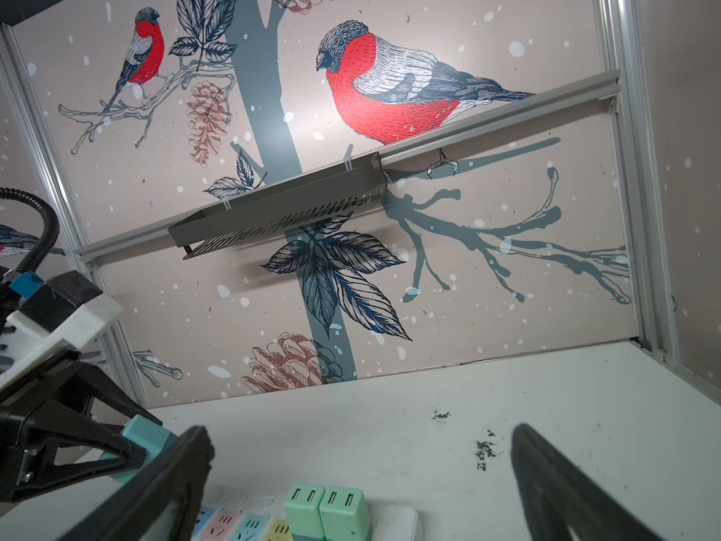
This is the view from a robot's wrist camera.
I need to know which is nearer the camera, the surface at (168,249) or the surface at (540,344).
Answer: the surface at (540,344)
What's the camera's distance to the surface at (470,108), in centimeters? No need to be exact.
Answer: 56 centimeters
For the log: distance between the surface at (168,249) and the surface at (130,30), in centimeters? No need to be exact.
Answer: 47 centimeters
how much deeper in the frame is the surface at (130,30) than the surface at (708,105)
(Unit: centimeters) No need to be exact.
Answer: 32 centimeters
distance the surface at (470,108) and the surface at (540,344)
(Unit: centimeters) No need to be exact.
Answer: 45 centimeters
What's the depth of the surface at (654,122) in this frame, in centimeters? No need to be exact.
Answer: 45 centimeters
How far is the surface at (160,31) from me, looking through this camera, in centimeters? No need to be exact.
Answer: 66 centimeters
